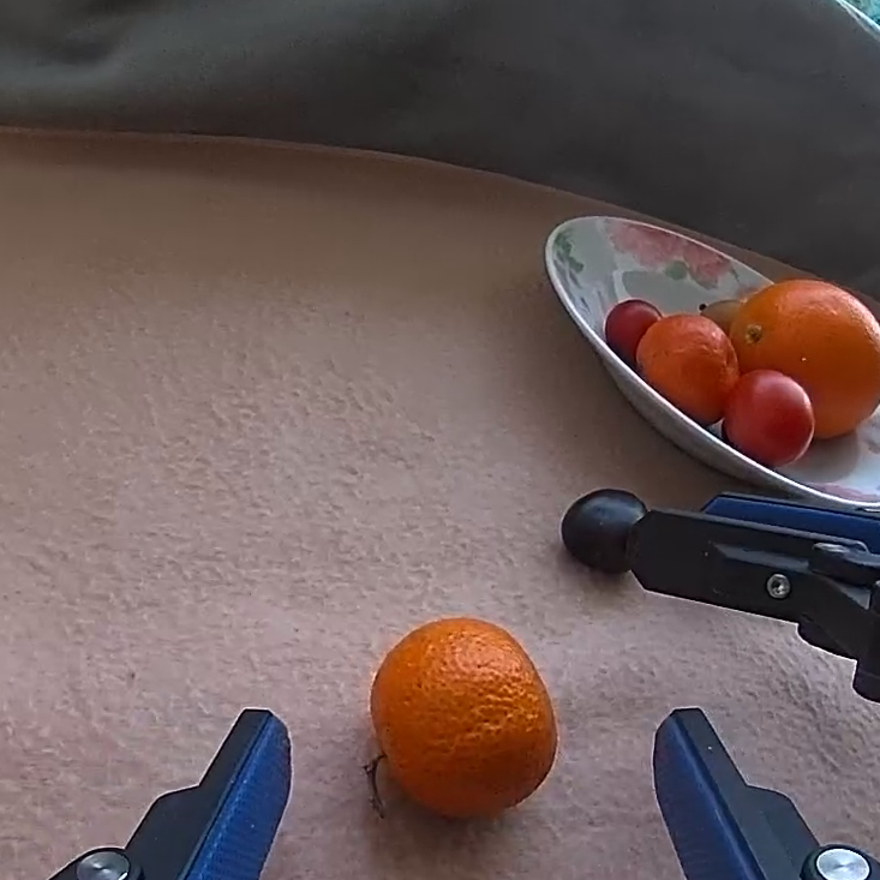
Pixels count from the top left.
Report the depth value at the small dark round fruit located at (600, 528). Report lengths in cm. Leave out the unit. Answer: 19.5
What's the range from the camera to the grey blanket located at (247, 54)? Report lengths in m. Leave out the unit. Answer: 0.250
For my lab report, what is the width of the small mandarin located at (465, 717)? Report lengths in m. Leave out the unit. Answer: 0.033
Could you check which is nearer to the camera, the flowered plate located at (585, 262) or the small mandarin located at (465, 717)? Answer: small mandarin
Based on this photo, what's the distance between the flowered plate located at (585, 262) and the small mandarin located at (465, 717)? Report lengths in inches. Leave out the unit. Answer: 8.8
